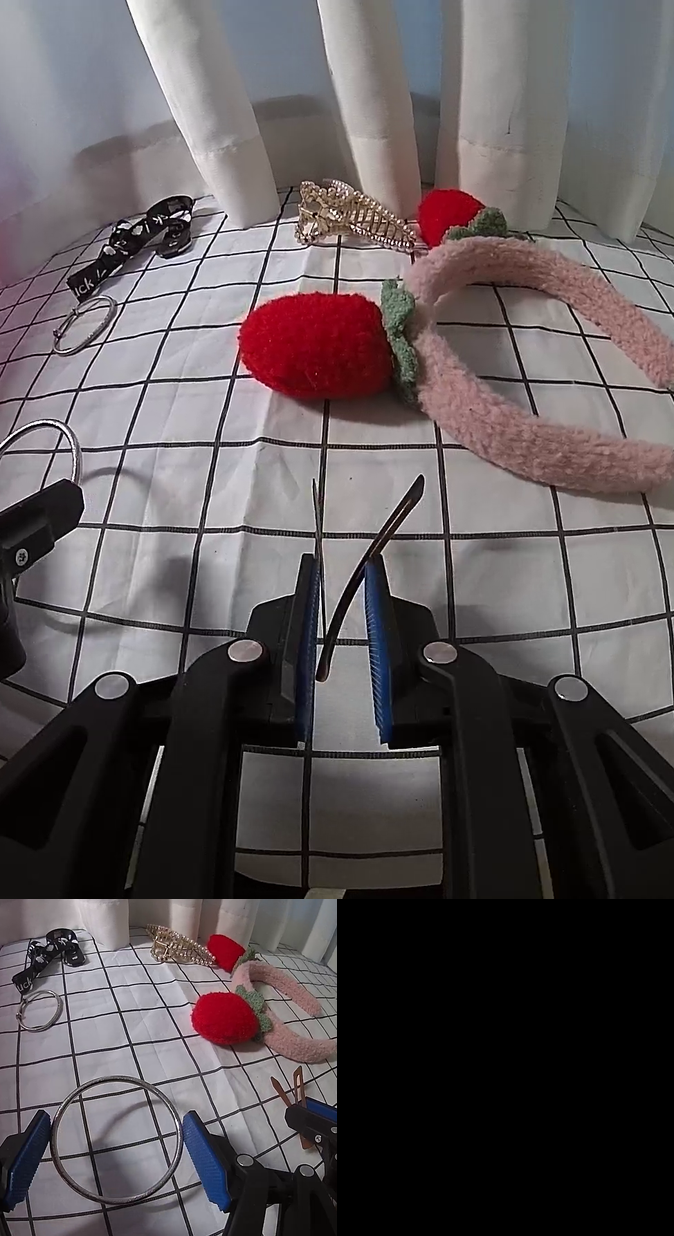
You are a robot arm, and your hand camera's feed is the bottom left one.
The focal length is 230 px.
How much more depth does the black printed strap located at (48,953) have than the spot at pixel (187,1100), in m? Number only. 0.044
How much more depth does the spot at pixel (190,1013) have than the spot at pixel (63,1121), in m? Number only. 0.081
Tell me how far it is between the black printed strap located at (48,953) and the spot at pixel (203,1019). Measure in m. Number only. 0.190
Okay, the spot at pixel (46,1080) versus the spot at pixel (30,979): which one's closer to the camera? spot at pixel (46,1080)
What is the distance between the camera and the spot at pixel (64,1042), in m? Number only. 0.172
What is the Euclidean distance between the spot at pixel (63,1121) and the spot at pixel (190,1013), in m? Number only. 0.151
